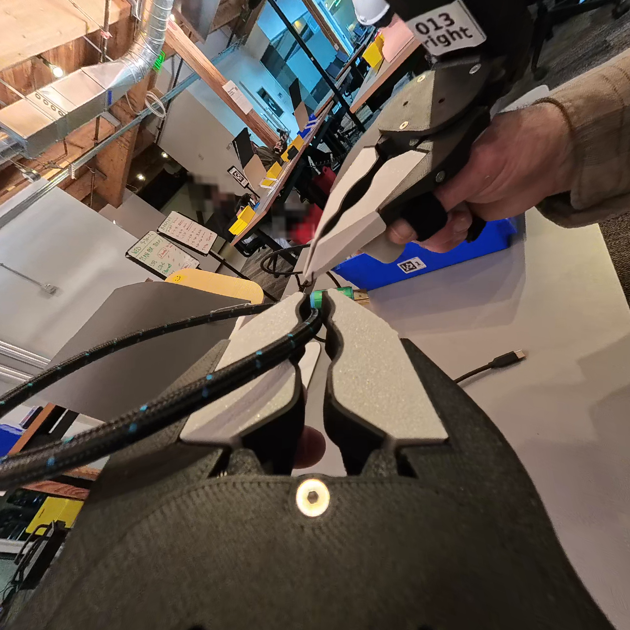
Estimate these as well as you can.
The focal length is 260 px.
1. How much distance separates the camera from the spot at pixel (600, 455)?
Roughly 210 mm from the viewpoint.
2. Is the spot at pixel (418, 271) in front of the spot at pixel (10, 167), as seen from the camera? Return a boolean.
True
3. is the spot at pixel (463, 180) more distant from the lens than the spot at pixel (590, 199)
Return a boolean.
False
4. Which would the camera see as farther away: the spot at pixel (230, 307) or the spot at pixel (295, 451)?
That's the spot at pixel (230, 307).
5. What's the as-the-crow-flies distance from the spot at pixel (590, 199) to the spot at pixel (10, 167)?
About 5311 mm apart.
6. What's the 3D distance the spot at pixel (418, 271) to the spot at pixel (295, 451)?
424 mm or so.
